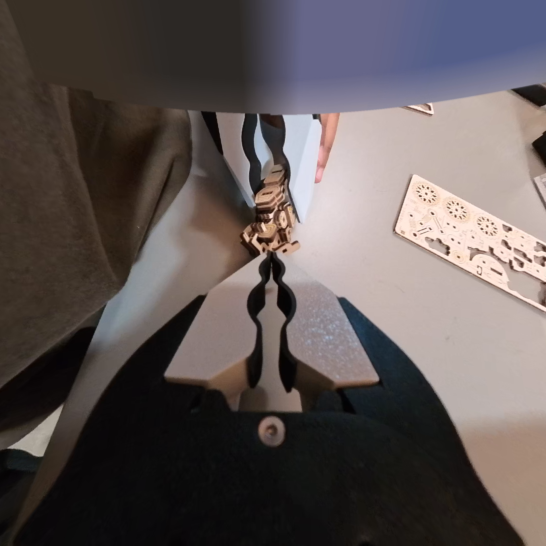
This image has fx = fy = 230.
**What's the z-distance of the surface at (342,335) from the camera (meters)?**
0.078

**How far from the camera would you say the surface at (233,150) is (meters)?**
0.170

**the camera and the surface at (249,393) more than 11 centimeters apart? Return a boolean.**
true

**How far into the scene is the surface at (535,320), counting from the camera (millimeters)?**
212

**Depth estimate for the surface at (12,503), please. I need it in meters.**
0.414

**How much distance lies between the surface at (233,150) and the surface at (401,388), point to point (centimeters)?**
17.5

